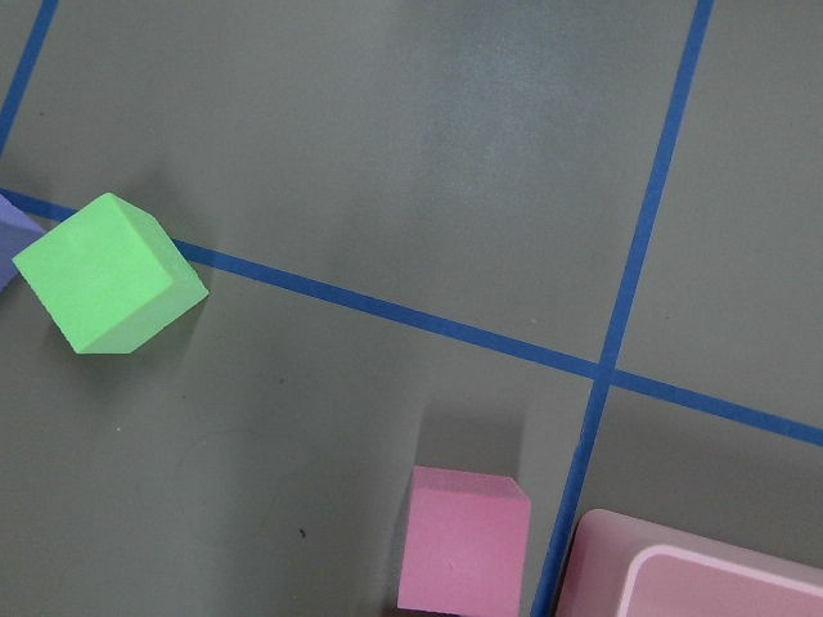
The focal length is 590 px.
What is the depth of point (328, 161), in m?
0.370
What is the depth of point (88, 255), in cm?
30.4
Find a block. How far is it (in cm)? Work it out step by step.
Location: (107, 273)
Opposite edges: (53, 317), (168, 237)
Size in pixels = sqrt((168 - 53)^2 + (317 - 237)^2) = 140 px
True size: about 7.4 cm
Distance from the camera = focal length * true size / size in pixels = 590 * 7.4 / 140 = 31.2 cm
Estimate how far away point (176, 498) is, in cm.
35.4
